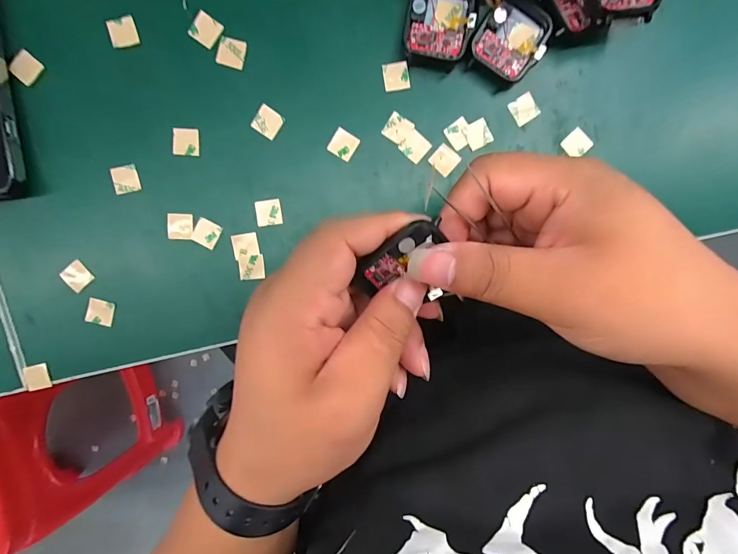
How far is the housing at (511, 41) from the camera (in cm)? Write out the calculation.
Endpoints: (535, 4), (489, 69)
Real size: about 4.7 cm
Size in the image = sqrt((535 - 489)^2 + (69 - 4)^2) = 80 px
Focal length: about 380 px
Depth = focal length * real size / size in the image = 380 * 4.7 / 80 = 22.3 cm
